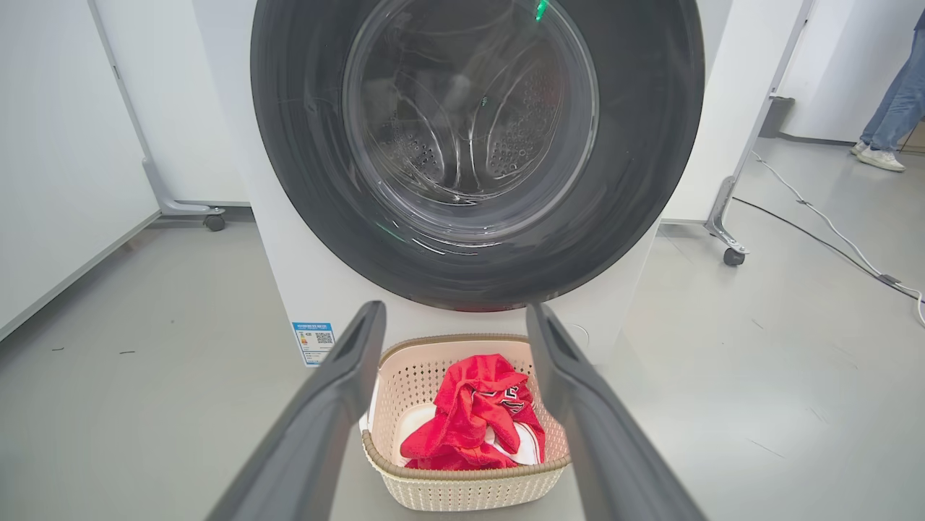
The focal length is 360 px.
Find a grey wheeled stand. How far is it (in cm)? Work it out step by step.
Position in the image: (733, 257)
Endpoints: (718, 192), (731, 266)
Apparent size = sqrt((731 - 718)^2 + (266 - 192)^2) = 75 px
Real size: about 23.7 cm
Depth = focal length * real size / apparent size = 360 * 23.7 / 75 = 113.8 cm
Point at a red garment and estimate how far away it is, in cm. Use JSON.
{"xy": [483, 399], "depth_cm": 46.1}
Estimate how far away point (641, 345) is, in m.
0.762
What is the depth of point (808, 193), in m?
1.670
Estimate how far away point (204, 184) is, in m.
1.058
